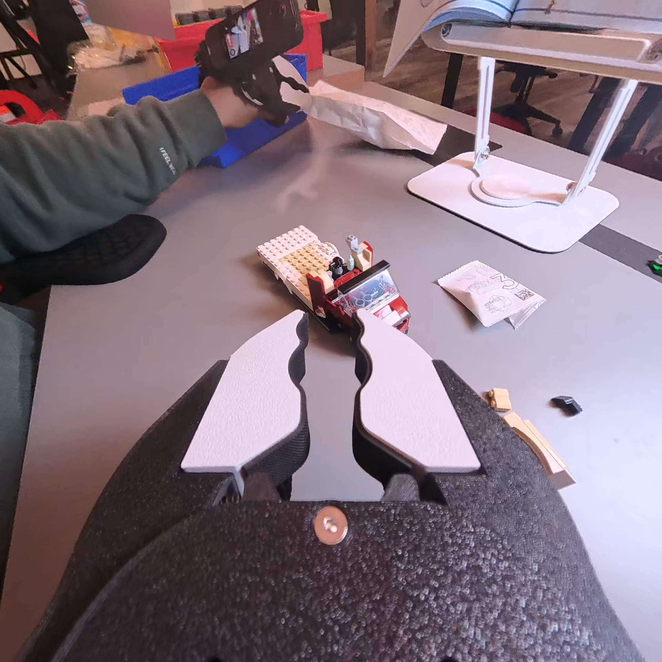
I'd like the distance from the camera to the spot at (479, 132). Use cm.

about 37.7 cm

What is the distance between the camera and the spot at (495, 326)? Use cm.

about 25.3 cm

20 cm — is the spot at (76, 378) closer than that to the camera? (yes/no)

no

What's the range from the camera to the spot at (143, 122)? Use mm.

about 346 mm

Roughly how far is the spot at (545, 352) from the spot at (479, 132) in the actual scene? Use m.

about 0.322 m

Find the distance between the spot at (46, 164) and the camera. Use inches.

about 12.5 in

